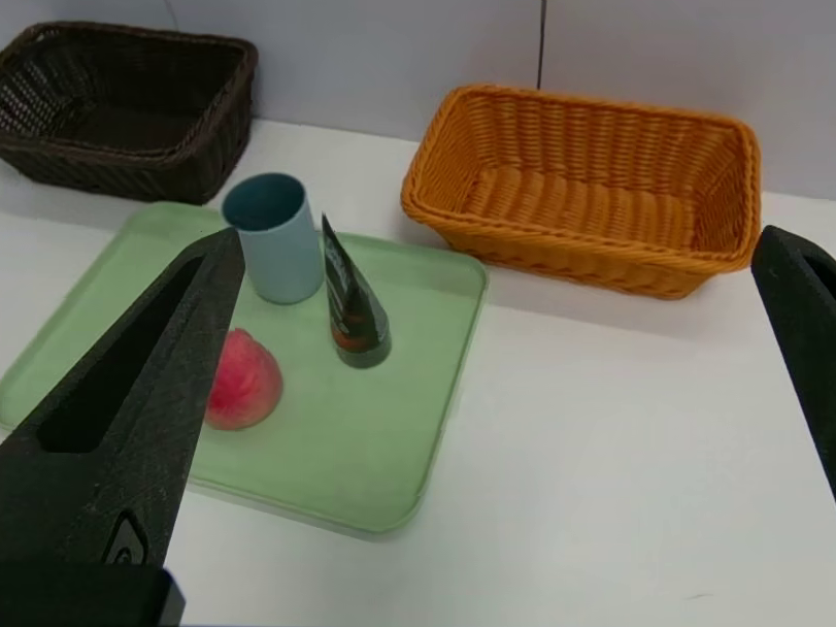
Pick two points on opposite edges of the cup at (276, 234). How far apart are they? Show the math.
Physical size ≈ 11.7 cm
Edges: (253, 176), (303, 299)
Apparent size = √((303 - 253)² + (299 - 176)²) = 133 px
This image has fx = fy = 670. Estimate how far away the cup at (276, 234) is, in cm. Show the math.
Depth = focal length × physical size / apparent size = 670 × 11.7 / 133 = 58.9 cm
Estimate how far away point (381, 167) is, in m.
0.729
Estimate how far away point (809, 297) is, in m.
0.100
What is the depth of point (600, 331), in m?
0.581
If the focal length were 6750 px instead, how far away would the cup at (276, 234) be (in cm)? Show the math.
Depth = focal length × physical size / apparent size = 6750 × 11.7 / 133 = 593.8 cm
